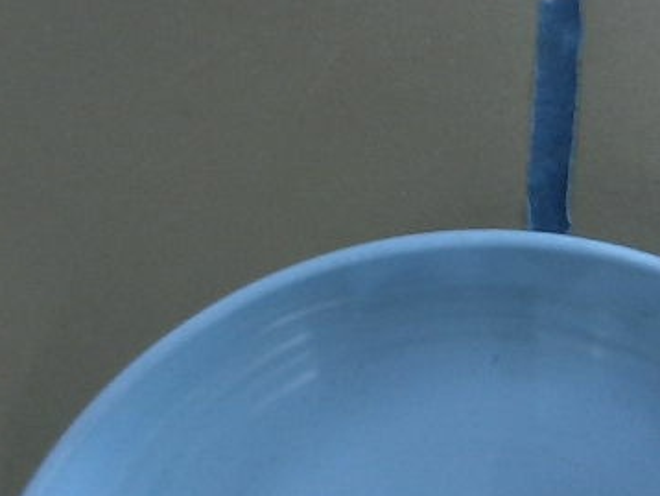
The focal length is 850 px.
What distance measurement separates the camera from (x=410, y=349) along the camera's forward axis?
0.572 feet

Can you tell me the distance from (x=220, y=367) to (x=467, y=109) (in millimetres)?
74

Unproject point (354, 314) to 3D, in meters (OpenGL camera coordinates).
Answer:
(0.005, -0.013, -0.168)

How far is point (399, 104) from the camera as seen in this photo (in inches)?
7.20

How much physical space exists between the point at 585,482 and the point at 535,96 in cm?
8.1

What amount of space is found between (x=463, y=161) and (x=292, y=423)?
0.065m

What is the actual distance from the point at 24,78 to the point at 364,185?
0.081 m

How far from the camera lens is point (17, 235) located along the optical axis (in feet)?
0.643

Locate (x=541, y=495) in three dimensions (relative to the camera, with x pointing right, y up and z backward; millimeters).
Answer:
(43, -51, -176)

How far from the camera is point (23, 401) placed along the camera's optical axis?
19.5cm

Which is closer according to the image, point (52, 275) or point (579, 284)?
point (579, 284)

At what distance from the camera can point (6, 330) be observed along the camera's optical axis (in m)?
0.196

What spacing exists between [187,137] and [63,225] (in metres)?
0.034

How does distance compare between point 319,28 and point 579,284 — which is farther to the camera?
point 319,28

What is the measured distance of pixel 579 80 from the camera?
17.7 cm

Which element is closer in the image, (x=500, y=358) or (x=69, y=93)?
(x=500, y=358)

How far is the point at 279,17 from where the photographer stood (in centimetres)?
18.7

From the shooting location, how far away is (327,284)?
0.530 feet

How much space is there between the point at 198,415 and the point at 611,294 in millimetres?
84

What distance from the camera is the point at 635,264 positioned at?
5.91 inches

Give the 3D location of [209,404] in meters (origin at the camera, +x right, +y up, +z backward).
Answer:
(-0.024, -0.031, -0.173)
